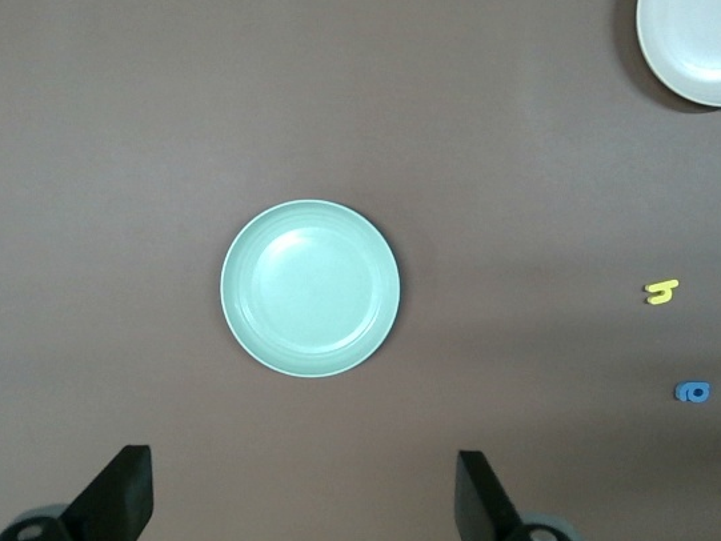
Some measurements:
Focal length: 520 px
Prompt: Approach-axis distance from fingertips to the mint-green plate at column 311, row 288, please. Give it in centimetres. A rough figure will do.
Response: Estimated 43 centimetres.

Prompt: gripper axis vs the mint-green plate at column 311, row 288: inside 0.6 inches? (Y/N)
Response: N.

